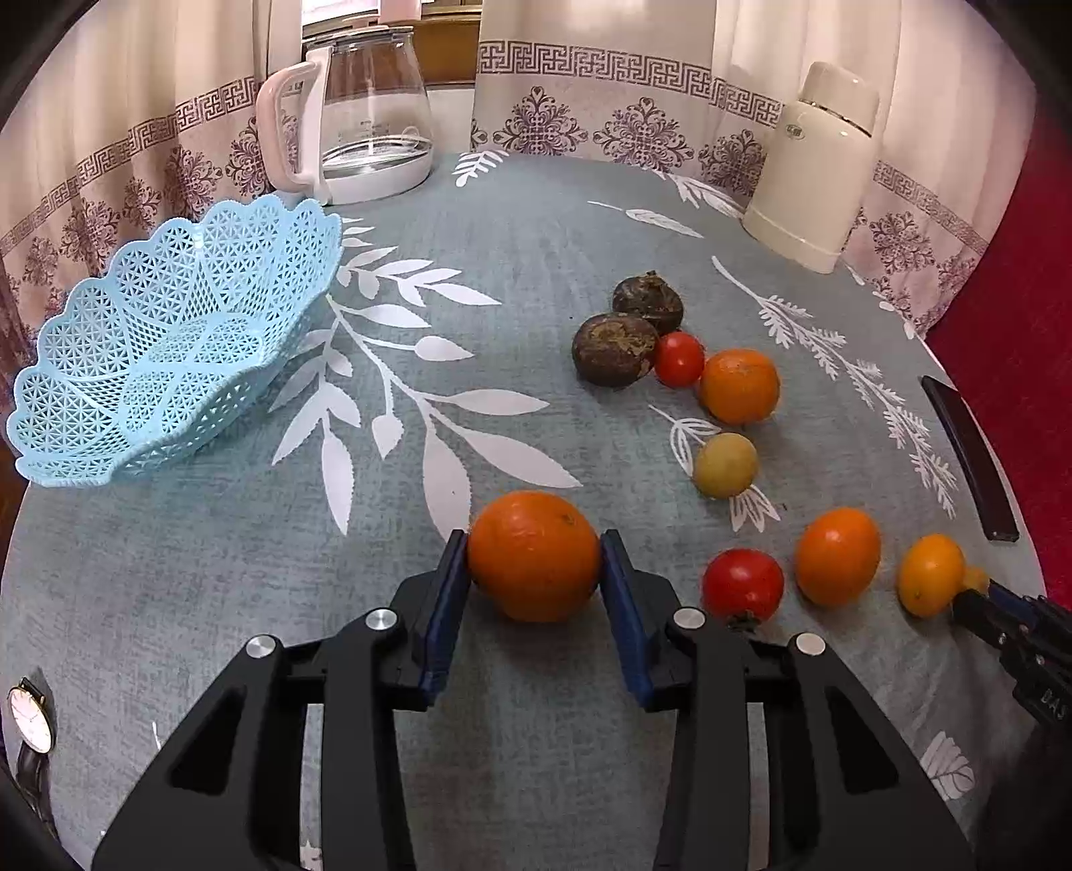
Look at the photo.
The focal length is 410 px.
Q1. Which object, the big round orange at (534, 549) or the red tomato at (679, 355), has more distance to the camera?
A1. the red tomato

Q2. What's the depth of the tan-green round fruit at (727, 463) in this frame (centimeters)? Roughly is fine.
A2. 15 cm

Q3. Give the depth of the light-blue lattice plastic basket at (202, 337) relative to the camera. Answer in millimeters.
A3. 183 mm

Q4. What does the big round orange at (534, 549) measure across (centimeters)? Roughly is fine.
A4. 4 cm

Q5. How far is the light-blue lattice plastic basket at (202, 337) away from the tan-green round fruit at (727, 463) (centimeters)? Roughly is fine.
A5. 28 cm

